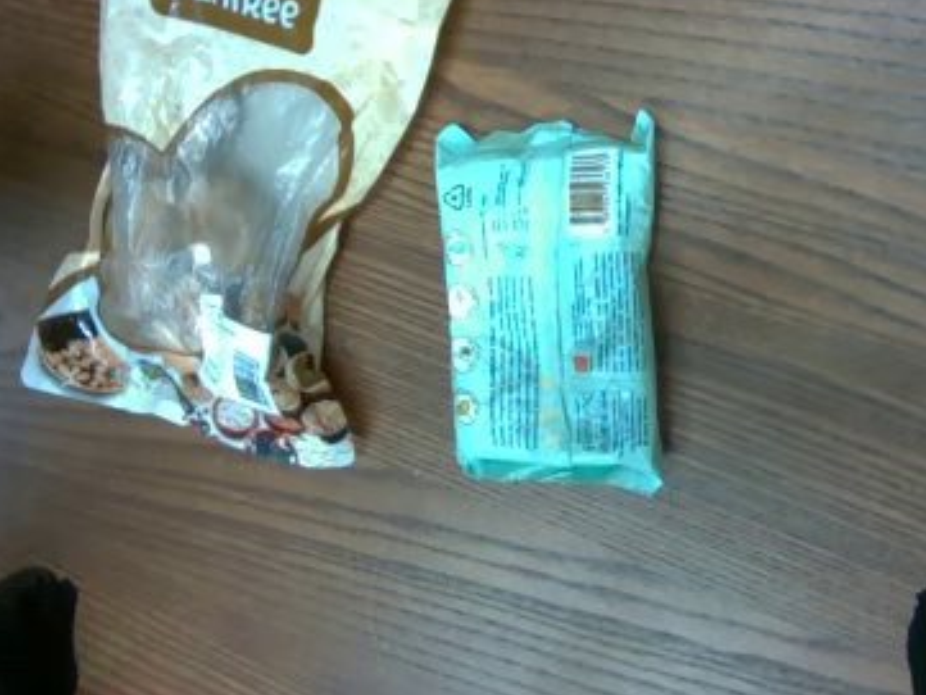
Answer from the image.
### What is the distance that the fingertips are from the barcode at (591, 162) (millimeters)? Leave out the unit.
199

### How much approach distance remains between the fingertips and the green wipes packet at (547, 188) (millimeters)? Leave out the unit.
197

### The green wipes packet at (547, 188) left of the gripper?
No

